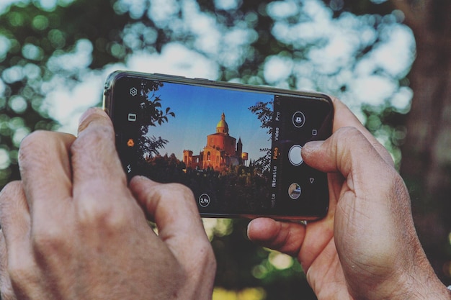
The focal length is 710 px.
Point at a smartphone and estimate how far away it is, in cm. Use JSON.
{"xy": [222, 142], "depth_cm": 47.3}
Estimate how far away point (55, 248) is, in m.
0.33
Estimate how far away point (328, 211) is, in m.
0.50
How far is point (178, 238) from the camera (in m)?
0.35
